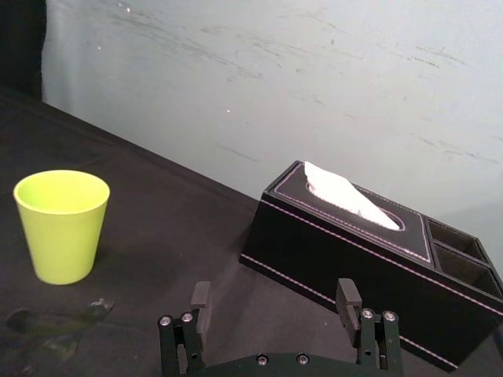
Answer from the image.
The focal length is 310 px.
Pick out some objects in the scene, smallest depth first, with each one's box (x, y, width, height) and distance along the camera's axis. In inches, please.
yellow-green plastic cup: [13, 170, 97, 114]; 8.5 in
black leather tissue box: [240, 162, 263, 209]; 10.6 in
white tissue: [305, 161, 94, 69]; 13.1 in

